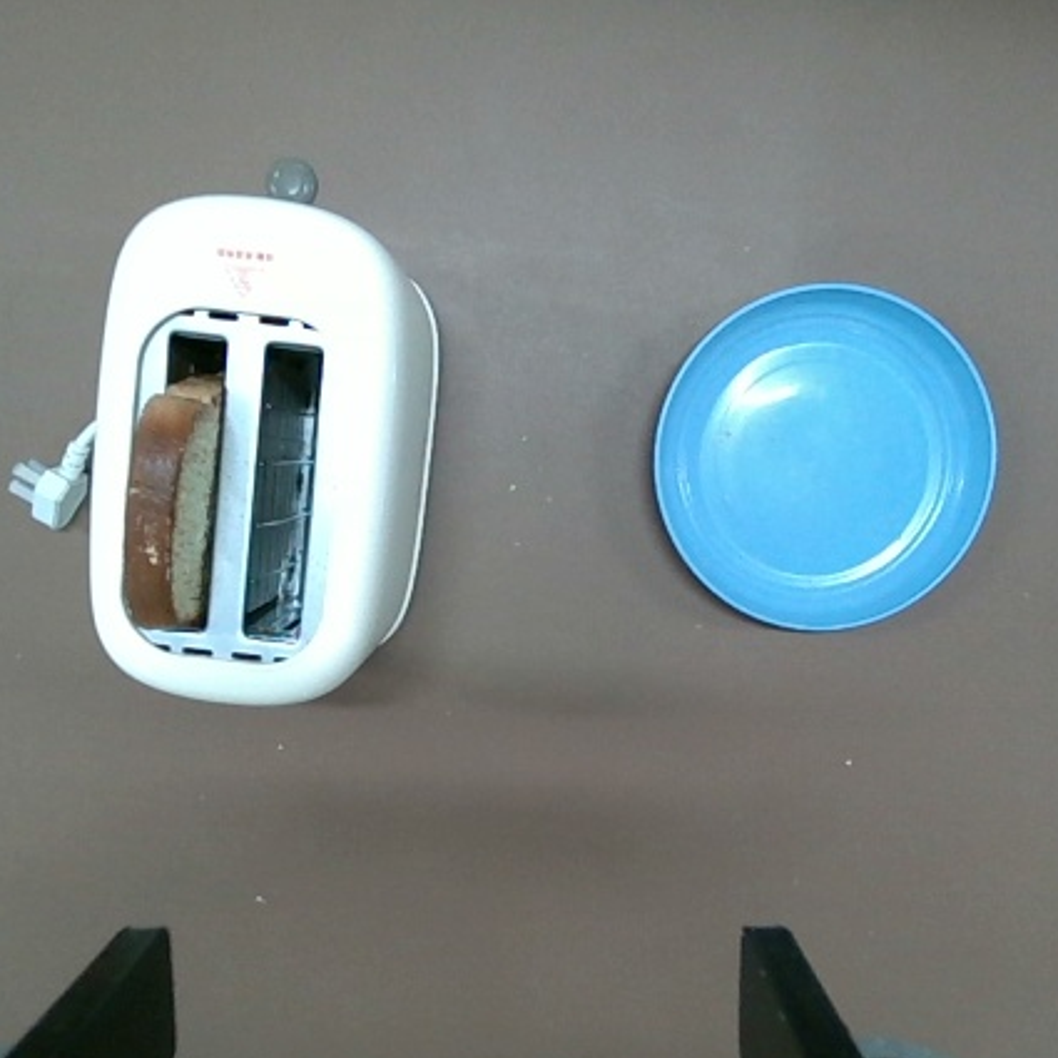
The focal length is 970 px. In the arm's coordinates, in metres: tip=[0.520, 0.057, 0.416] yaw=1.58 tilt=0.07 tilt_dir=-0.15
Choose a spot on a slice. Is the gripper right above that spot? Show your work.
Slice: pixel (168, 491)
Spot straight below the gripper: (511, 578)
Offset right in the picture ≈ -0.126 m
Offset up in the picture ≈ 0.067 m
Picture right, in the arm's axes = (cos(yaw), sin(yaw)) = (cos(1.58), sin(1.58)) = (-0.009, 1.000)
Picture up, in the arm's axes = (-sin(yaw), cos(yaw)) = (-1.000, -0.009)
Move = offset right × picture right + offset up × picture up = -0.126 × (-0.009, 1.000) + 0.067 × (-1.000, -0.009) = (-0.066, -0.127) m
New position = tip + move = (0.520, 0.057) + (-0.066, -0.127) = (0.454, -0.070) m
Length of the move = √((-0.066)² + (-0.127)²) = 0.143 m
Lined up (within 0.02 m)? 0.143 ≥ 0.02, so no
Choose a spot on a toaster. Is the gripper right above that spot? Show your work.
Toaster: pixel (272, 297)
Spot straight below the gripper: (511, 578)
Offset right in the picture ≈ -0.094 m
Offset up in the picture ≈ 0.145 m
Picture right, in the arm's axes = (cos(yaw), sin(yaw)) = (cos(1.58), sin(1.58)) = (-0.009, 1.000)
Picture up, in the arm's axes = (-sin(yaw), cos(yaw)) = (-1.000, -0.009)
Move = offset right × picture right + offset up × picture up = -0.094 × (-0.009, 1.000) + 0.145 × (-1.000, -0.009) = (-0.144, -0.095) m
New position = tip + move = (0.520, 0.057) + (-0.144, -0.095) = (0.376, -0.038) m
Length of the move = √((-0.144)² + (-0.095)²) = 0.173 m
Lined up (within 0.02 m)? 0.173 ≥ 0.02, so no
